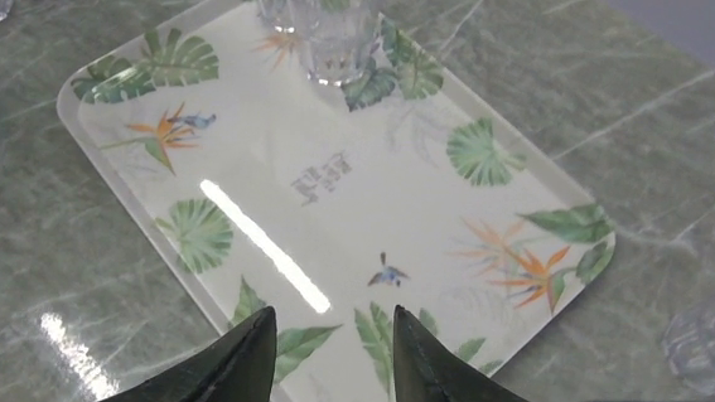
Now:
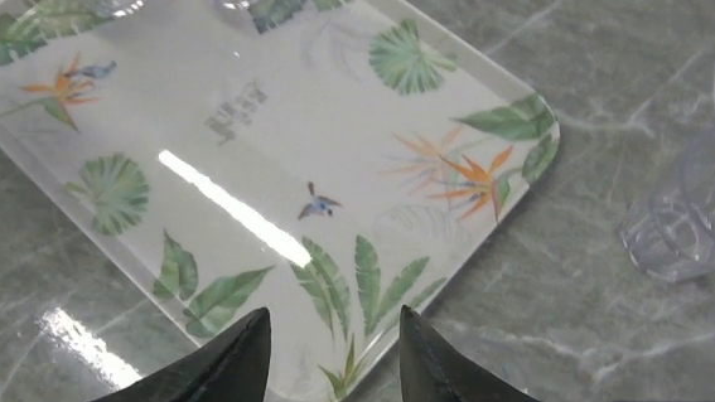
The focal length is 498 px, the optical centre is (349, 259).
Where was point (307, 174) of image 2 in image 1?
[380, 244]
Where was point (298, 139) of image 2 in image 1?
[375, 211]
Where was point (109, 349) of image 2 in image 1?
hidden
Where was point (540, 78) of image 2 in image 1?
[598, 189]
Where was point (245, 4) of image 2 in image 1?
[339, 83]
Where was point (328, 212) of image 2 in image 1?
[396, 282]
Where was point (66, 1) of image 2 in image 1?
[178, 56]
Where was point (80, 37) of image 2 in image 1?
[186, 88]
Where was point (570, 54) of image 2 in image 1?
[626, 171]
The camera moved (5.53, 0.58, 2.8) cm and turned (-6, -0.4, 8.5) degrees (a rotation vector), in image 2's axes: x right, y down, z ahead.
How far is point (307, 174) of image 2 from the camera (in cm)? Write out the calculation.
Match in image 1: (380, 244)
Lens distortion: small
Corrected for the turn = (380, 244) rotated by (6, 0.4, -8.5) degrees = (377, 187)
Shift in x = 377 - 307 = 70 px
Pixels from centre = 377 - 349 = 28 px
Depth = (focal length · move right - pixels from centre · move ahead) / shift = (498 · 5.53 - 28 · 2.8) / 70 = (2753.94 - 78.4) / 70 = 2675.54 / 70 = 38.2 cm
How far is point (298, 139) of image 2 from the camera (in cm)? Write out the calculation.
Match in image 1: (375, 211)
Lens distortion: small
Corrected for the turn = (375, 211) rotated by (6, 0.4, -8.5) degrees = (368, 154)
Shift in x = 368 - 298 = 70 px
Pixels from centre = 368 - 349 = 19 px
Depth = (focal length · move right - pixels from centre · move ahead) / shift = (498 · 5.53 - 19 · 2.8) / 70 = (2753.94 - 53.2) / 70 = 2700.74 / 70 = 38.6 cm
